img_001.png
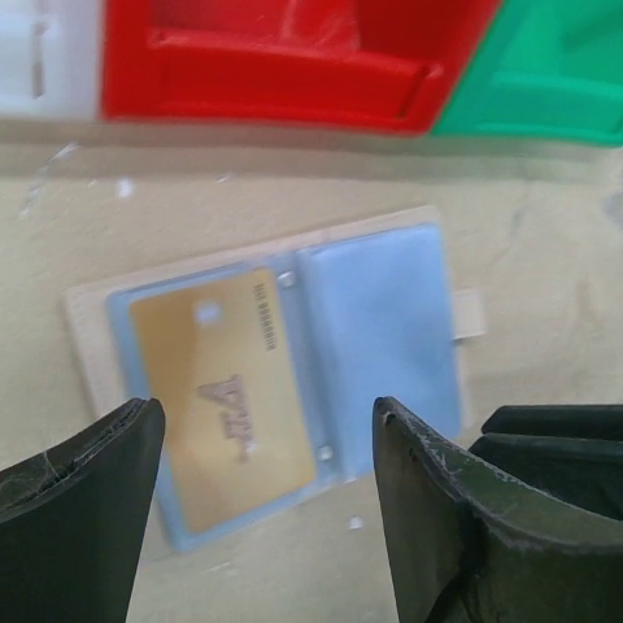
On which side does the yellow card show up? left
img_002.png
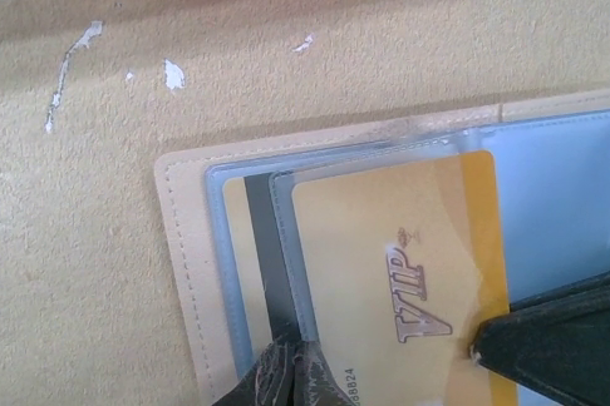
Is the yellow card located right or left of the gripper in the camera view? right
